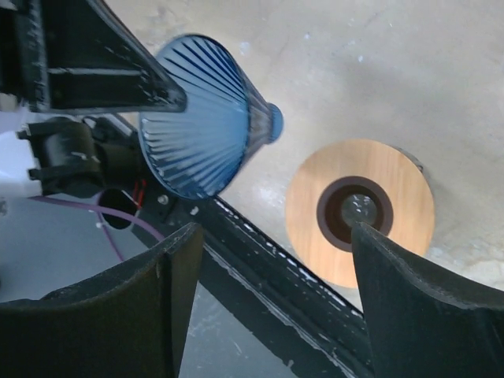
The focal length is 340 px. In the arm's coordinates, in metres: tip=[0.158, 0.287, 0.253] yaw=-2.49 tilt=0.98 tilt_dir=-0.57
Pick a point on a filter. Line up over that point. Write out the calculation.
Filter: pixel (200, 142)
Going straight down, the gripper lands at: (360, 212)
Gap right in the image ~ -0.082 m
Gap up in the image ~ 0.050 m
Image right, in the arm's axes = (cos(yaw), sin(yaw)) = (cos(-2.49), sin(-2.49)) = (-0.795, -0.606)
Image up, in the arm's axes = (-sin(yaw), cos(yaw)) = (0.606, -0.795)
Move = gap right * image right + gap up * image up = -0.082 * (-0.795, -0.606) + 0.050 * (0.606, -0.795) = (0.095, 0.010) m
Target = tip + move = (0.158, 0.287) + (0.095, 0.010) = (0.253, 0.297) m
Distance to move = sqrt(0.095**2 + 0.010**2) = 0.096 m
Already lined up (within 0.02 m)? 0.096 >= 0.02, so no
